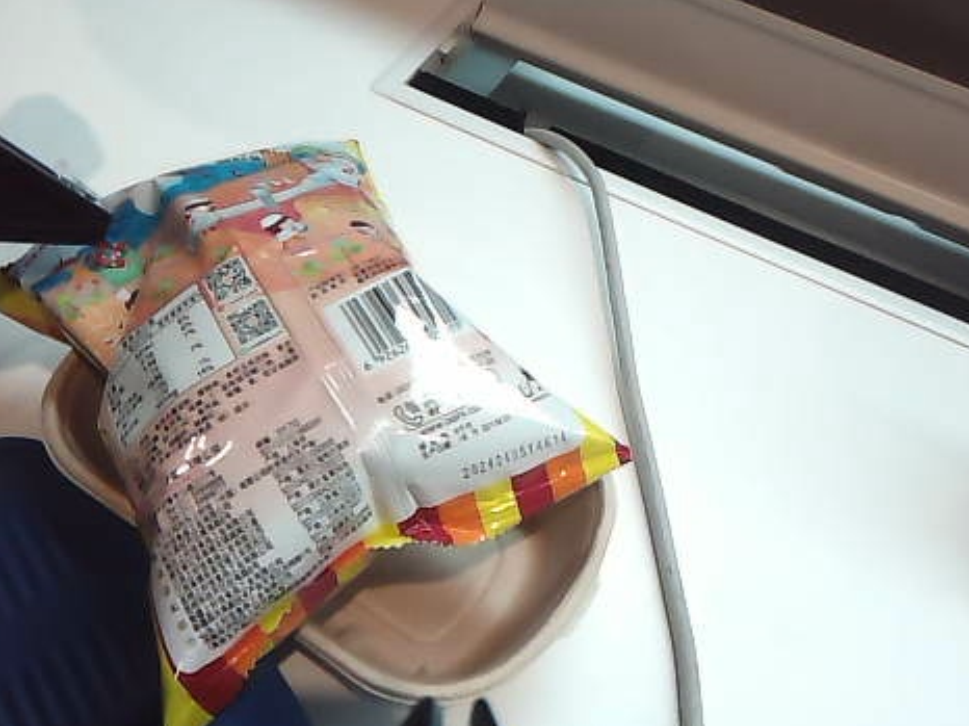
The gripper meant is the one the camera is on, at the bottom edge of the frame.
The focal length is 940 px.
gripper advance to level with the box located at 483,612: 6.7 in.
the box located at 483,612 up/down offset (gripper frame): Down by 6.6 in.
